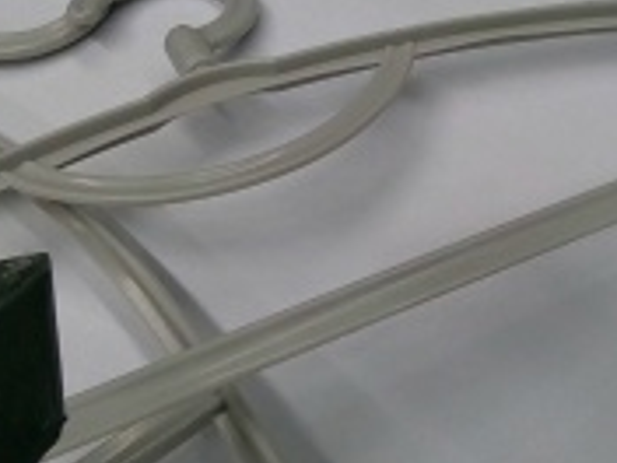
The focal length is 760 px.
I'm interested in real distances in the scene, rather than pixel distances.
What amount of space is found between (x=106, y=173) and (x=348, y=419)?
0.361 ft

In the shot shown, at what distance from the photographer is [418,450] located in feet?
0.583

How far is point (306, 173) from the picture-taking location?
23.0 cm

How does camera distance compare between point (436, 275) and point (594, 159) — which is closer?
point (436, 275)

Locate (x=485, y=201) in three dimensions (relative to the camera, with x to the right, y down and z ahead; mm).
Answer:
(51, -9, 216)

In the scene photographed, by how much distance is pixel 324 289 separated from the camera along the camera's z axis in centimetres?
20.6

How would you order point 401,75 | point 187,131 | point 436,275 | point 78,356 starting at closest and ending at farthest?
1. point 436,275
2. point 78,356
3. point 401,75
4. point 187,131

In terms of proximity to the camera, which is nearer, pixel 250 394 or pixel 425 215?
pixel 250 394

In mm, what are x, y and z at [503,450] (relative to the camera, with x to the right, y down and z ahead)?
(45, 51, 175)

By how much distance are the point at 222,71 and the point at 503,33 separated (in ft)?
0.294

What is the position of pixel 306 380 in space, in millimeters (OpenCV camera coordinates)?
(0, 37, 191)

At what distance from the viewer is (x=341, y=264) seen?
21.0 cm

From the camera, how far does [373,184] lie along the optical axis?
225 millimetres

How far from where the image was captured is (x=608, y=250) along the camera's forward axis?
0.663 feet

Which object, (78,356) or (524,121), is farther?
(524,121)

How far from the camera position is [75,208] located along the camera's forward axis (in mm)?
224

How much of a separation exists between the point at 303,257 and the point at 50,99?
0.111m

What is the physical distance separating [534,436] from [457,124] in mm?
100

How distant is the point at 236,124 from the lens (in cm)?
24.5

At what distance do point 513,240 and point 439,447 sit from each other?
2.03 inches

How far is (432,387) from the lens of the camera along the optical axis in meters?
0.186

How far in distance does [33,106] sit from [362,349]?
0.144 meters

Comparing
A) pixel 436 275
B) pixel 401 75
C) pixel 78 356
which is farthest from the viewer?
pixel 401 75
